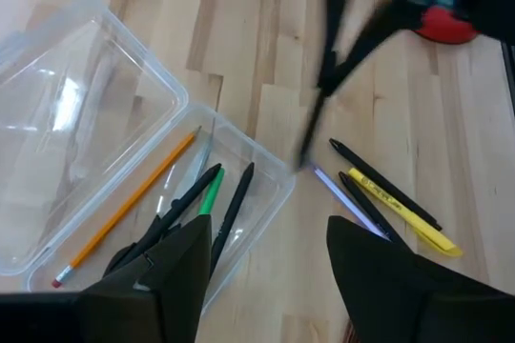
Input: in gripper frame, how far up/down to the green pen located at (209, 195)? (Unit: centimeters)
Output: 6.6 centimetres down
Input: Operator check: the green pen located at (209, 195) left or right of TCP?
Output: left
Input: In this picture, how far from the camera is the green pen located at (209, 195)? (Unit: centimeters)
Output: 30.0 centimetres
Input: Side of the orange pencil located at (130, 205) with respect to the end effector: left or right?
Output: left
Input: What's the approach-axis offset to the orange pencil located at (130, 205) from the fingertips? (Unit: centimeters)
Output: 16.7 centimetres
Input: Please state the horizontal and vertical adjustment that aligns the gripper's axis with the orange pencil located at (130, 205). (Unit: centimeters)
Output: 11.6 centimetres left / 7.1 centimetres down
